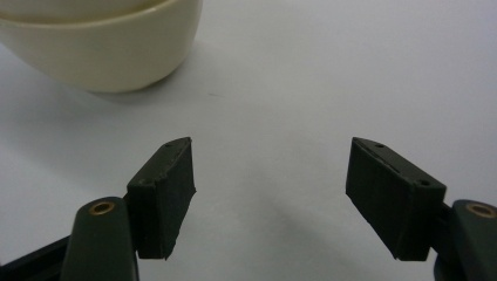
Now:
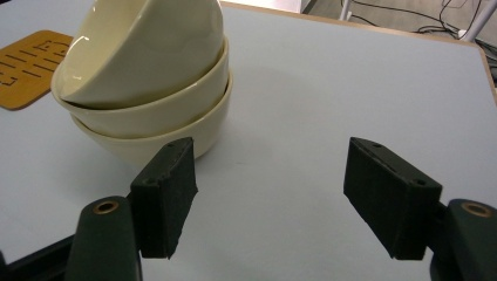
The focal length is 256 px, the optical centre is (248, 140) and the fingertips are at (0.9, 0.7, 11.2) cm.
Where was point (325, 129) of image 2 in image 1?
[314, 65]
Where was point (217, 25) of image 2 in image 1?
out of view
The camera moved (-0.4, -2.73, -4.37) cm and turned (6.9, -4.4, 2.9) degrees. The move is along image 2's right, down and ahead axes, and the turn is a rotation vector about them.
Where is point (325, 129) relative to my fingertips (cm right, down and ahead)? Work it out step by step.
Same point in image 1: (314, 65)
Lens distortion: small
Corrected for the turn = (314, 65) rotated by (-6.9, 4.4, -2.9) degrees = (330, 93)
Parallax in y = 93 - 129 = -36 px
Pixels from centre = 93 - 140 = -47 px
Depth = (focal length * move down - pixels from centre * move ahead) / parallax = (256 * (-2.73) - (-47) * (-4.37)) / (-36) = (-698.88 - 205.39) / (-36) = -904.27 / (-36) = 25.1 cm
Right of the camera = (x - centre x) * depth / focal length = (325 - 248) * 25.1 / 256 = 7.5 cm
Down from the camera = (y - centre y) * depth / focal length = (129 - 140) * 25.1 / 256 = -1.1 cm
From the fingertips = (right, down, depth) - fingertips = (7.5, -1.1, 25.1) - (0.9, 0.7, 11.2) = (6.6, -1.8, 13.9) cm
Between the fingers? no
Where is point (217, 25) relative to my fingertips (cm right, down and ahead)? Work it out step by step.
Same point in image 1: out of view, so can't triangulate
Estimated depth: about 15.7 cm
Right of the camera = (x - centre x) * depth / focal length = (217 - 248) * 15.7 / 256 = -1.9 cm
Down from the camera = (y - centre y) * depth / focal length = (25 - 140) * 15.7 / 256 = -7.1 cm
From the fingertips = (right, down, depth) - fingertips = (-1.9, -7.1, 15.7) - (0.9, 0.7, 11.2) = (-2.8, -7.8, 4.5) cm
Between the fingers? no
